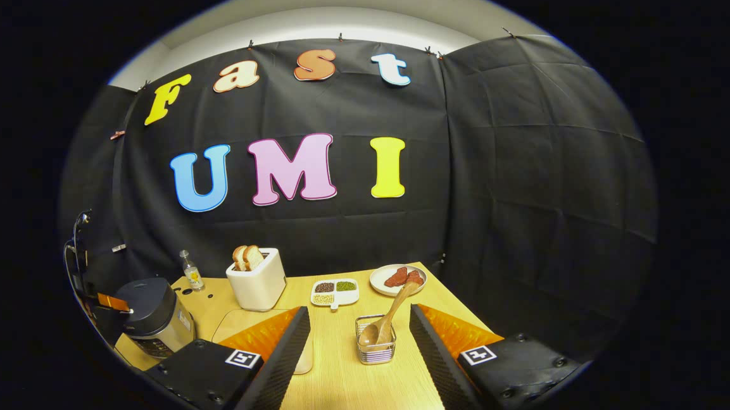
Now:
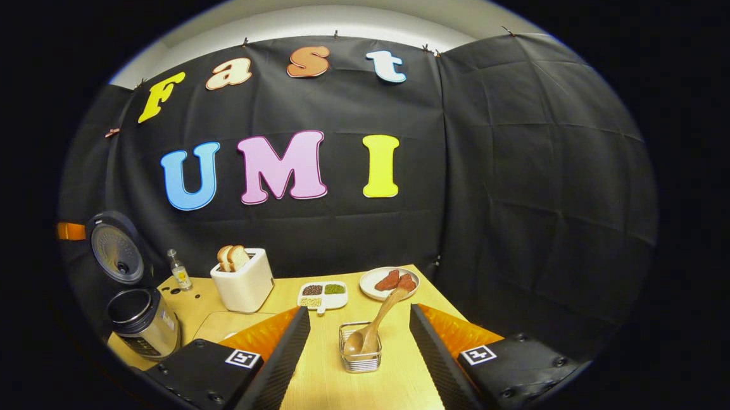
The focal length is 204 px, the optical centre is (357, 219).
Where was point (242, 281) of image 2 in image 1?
[257, 279]
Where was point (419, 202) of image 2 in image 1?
[424, 202]
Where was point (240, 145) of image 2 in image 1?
[250, 148]
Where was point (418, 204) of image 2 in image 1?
[424, 203]
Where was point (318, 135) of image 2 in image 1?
[327, 138]
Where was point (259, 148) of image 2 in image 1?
[269, 150]
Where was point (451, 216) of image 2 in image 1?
[456, 215]
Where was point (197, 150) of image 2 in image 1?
[207, 153]
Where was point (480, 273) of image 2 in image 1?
[484, 269]
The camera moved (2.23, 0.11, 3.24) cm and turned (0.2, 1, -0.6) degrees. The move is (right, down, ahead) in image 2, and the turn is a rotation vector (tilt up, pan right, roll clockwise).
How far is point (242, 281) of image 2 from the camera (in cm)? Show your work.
Same point in image 1: (257, 279)
Lens distortion: too large to triangulate
Estimated depth ≈ 46.4 cm
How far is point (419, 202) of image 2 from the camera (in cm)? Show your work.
Same point in image 1: (424, 202)
Lens distortion: small
Corrected for the turn = (424, 202) rotated by (-0.2, -1, 0.6) degrees = (420, 203)
Parallax in x = 420 - 419 = 1 px, too small to triangulate
Estimated depth ≈ 94.0 cm
